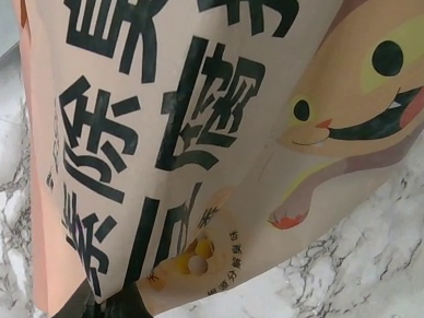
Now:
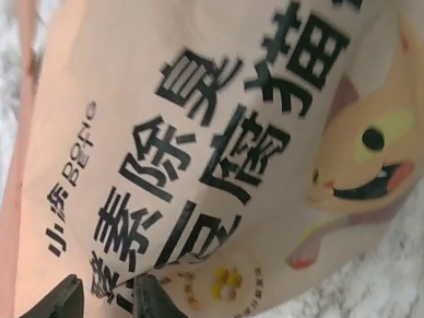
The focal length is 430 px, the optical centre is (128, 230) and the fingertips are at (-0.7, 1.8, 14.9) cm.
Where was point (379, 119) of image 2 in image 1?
[398, 30]
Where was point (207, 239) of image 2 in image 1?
[180, 234]
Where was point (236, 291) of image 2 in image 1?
[208, 261]
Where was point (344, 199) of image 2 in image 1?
[343, 140]
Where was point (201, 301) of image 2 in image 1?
[164, 277]
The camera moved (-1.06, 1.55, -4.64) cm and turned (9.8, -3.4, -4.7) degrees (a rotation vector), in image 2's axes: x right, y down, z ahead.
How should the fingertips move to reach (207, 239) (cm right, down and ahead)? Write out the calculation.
Match in image 1: (180, 234)
Lens distortion: small
With the camera's turn undone = (180, 234) rotated by (-9.8, 3.4, 4.7) degrees = (204, 314)
Parallax in y = 314 − 239 = 75 px
Pixels from centre = 314 − 230 = 84 px
Depth = (focal length × move down − pixels from centre × move ahead) ÷ parallax = (430 × 1.55 − 84 × (-4.64)) ÷ 75 = (666.5 − (-389.76)) ÷ 75 = 1056.26 ÷ 75 = 14.1 cm
Right of the camera = (x − centre x) × depth ÷ focal length = (207 − 128) × 14.1 ÷ 430 = 2.6 cm
Down from the camera = (y − centre y) × depth ÷ focal length = (239 − 230) × 14.1 ÷ 430 = 0.3 cm
Offset = (right, down, depth) − fingertips = (2.6, 0.3, 14.1) − (-0.7, 1.8, 14.9) = (3.3, -1.5, -0.8) cm
Is that point where the fingertips would close? maybe
